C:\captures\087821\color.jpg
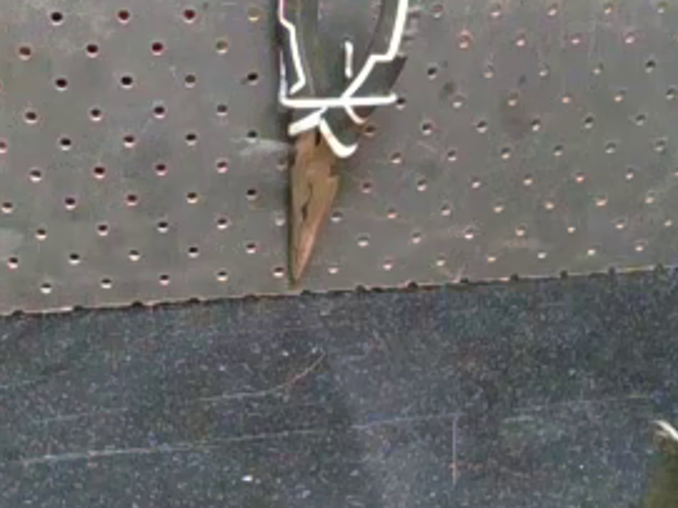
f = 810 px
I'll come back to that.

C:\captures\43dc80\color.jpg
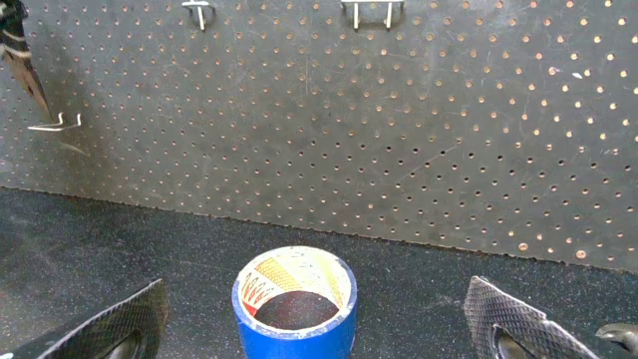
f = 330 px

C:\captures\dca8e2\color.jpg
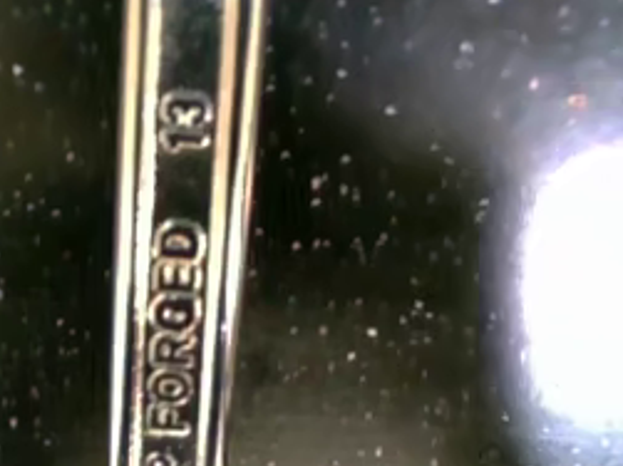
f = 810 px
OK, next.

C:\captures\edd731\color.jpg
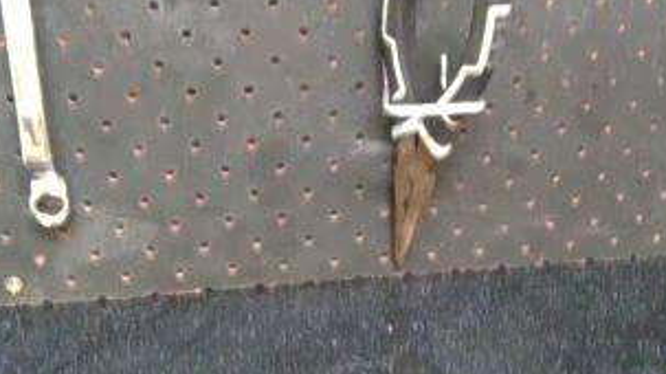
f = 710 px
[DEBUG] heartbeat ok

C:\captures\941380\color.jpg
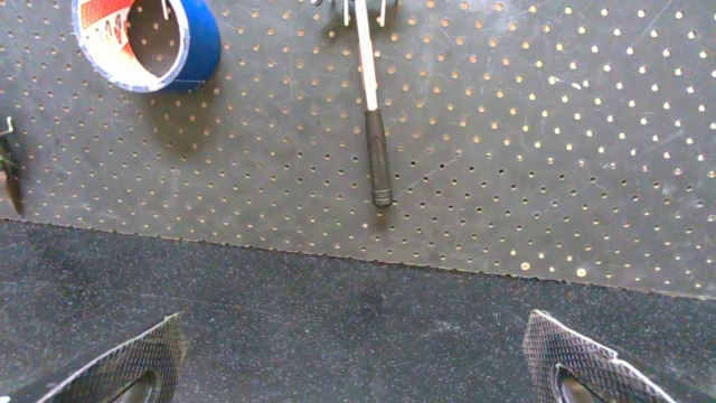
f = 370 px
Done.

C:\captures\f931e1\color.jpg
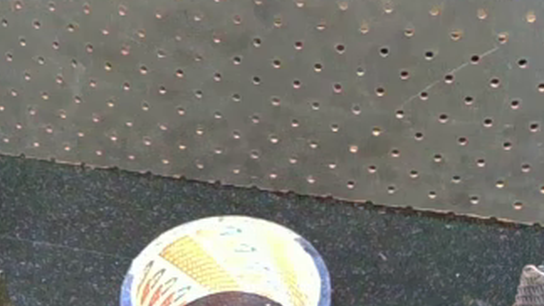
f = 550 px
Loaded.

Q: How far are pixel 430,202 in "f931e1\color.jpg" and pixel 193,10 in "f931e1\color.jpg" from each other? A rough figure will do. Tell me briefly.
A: Just about 8 inches.
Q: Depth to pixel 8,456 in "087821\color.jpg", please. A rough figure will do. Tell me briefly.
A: Roughly 11 inches.
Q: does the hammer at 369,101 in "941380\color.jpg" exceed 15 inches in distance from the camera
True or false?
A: False.
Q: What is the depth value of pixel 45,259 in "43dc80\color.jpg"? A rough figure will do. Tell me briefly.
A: The depth is 14 inches.
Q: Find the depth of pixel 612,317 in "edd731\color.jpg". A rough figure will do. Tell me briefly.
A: The camera is 14 inches from pixel 612,317 in "edd731\color.jpg".
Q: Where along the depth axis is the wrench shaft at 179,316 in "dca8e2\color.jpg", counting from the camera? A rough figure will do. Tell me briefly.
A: I'd say 3 inches.
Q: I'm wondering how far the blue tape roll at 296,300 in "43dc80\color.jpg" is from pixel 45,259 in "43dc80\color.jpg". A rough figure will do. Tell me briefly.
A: Straight line: 11 inches.
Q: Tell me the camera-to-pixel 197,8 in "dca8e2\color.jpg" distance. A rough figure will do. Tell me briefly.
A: It's about 3 inches away.
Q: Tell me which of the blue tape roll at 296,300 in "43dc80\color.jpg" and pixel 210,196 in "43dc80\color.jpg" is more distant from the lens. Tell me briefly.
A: I'd go with pixel 210,196 in "43dc80\color.jpg".
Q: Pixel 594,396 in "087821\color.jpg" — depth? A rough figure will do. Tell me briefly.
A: I'd say 14 inches.
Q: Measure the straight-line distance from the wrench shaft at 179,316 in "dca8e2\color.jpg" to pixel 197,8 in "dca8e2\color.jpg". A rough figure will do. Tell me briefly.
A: Around 1 inch, point to point.
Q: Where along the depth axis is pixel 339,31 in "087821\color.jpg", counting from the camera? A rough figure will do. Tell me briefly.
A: Around 13 inches.
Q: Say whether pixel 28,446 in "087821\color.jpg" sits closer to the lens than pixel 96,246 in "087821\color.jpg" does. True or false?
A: True.
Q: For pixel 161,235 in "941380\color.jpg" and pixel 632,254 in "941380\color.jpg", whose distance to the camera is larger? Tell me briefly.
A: The more distant is pixel 161,235 in "941380\color.jpg".
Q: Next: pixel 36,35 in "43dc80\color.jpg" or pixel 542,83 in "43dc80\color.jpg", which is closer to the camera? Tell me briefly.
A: Going with pixel 542,83 in "43dc80\color.jpg".
